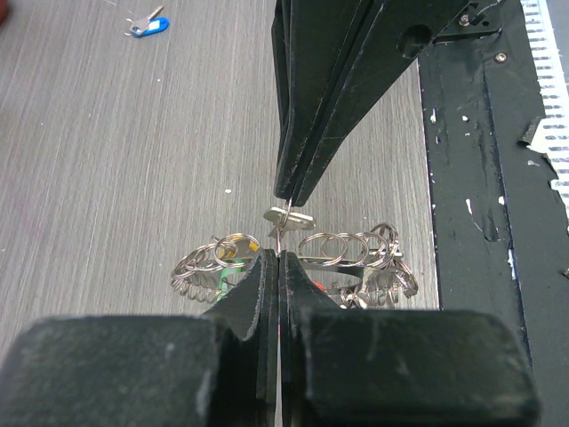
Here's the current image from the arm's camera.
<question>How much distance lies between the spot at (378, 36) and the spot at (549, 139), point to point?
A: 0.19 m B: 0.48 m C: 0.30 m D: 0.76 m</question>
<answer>C: 0.30 m</answer>
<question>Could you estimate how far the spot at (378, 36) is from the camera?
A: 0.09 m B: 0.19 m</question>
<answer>A: 0.09 m</answer>
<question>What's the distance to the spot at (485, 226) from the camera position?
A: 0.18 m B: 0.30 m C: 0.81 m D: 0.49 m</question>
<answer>B: 0.30 m</answer>
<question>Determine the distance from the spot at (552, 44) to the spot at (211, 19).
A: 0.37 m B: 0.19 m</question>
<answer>A: 0.37 m</answer>
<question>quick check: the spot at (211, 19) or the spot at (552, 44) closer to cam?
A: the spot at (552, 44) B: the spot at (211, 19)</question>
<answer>A: the spot at (552, 44)</answer>
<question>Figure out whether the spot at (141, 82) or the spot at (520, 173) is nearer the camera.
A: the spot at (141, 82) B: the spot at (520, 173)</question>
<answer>B: the spot at (520, 173)</answer>
